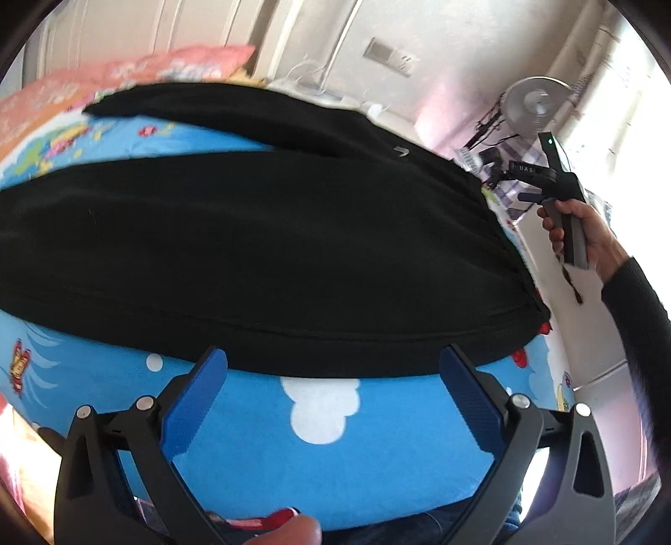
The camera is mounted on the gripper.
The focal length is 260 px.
Prompt: What's the depth of the spot at pixel (373, 248) in this frame? A rough figure will do. Tell me briefly.
Response: 0.24 meters, roughly.

Prompt: Depth to the blue cartoon sheet near (327, 436), please. A rough figure will do. Tell me briefly.
Response: Estimated at 0.15 meters.

Prompt: Give the 3D distance separating the black pants near (260, 252) and the blue cartoon sheet near (327, 436). A rough figure will do. Tell me briefly.
Response: roughly 0.14 meters

Prompt: I'd like the distance from the camera to the black pants near (260, 252). A rough figure will do. Tell me briefly.
Response: About 0.19 meters from the camera.

Prompt: dist the spot at pixel (248, 201) to the spot at pixel (221, 145)? A rough figure will do. Answer in a sentence.
Response: My estimate is 0.13 meters.

Prompt: Can you tell how far the spot at pixel (268, 81) is from the camera? A rough figure will do. Answer in a sentence.
Response: The depth is 0.64 meters.

Prompt: What's the camera's distance to the spot at pixel (516, 208)? A rough figure will do. Tell me briefly.
Response: About 0.52 meters from the camera.

